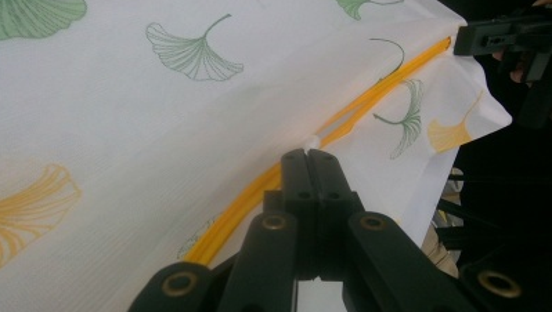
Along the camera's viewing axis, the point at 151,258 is 10cm out.
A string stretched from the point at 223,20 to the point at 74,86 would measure 10cm.
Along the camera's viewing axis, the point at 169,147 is 15cm out.
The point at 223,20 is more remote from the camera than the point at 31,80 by 7cm.
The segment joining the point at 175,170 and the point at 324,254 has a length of 8cm.
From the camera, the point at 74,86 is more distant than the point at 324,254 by 6cm.
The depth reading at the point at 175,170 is 13cm.
